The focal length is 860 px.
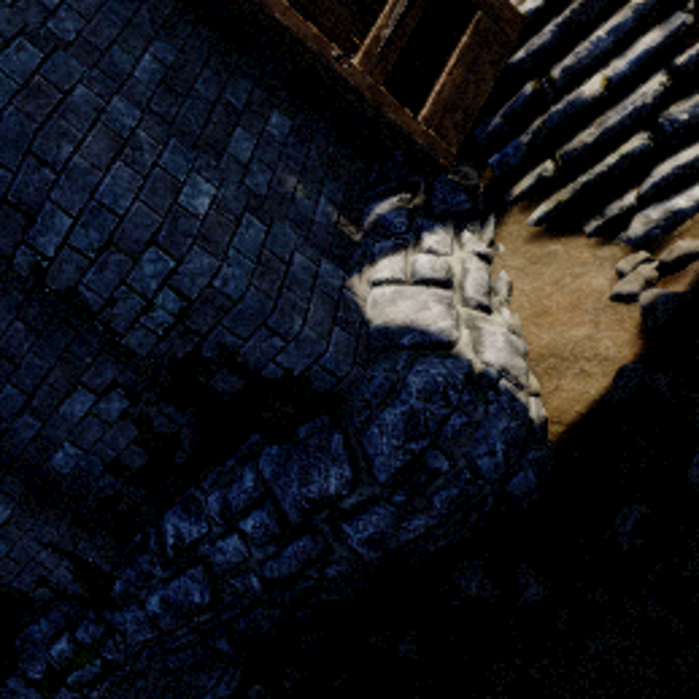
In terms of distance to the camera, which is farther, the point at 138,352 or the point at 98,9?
the point at 98,9

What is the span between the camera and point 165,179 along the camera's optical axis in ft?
16.0

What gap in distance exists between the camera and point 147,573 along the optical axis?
634 centimetres

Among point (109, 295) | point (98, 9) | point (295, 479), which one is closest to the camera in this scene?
point (109, 295)

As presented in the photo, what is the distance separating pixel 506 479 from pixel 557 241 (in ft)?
6.83

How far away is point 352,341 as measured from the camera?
17.0 feet

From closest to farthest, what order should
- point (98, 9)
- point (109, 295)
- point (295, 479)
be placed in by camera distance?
point (109, 295)
point (295, 479)
point (98, 9)

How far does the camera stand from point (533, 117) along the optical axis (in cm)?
714

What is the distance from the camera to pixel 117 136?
481 centimetres

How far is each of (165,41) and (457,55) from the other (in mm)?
1988

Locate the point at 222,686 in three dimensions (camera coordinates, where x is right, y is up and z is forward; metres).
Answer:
(-0.94, -2.52, 6.06)

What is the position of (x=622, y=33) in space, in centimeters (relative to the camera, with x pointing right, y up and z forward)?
(170, 196, 671)

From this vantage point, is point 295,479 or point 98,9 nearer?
point 295,479

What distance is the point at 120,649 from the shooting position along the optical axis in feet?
22.6

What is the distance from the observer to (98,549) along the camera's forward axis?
6.49 metres

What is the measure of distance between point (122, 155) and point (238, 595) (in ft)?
9.95

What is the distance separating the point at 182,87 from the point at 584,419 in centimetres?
337

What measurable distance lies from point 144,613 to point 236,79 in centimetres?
401

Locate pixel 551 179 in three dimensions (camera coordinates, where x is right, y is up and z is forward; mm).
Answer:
(1319, 1071, 6703)

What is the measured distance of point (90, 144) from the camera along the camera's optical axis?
4.61m

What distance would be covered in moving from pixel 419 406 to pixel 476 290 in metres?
1.21

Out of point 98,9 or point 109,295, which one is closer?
point 109,295

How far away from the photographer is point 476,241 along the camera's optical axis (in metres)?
6.42
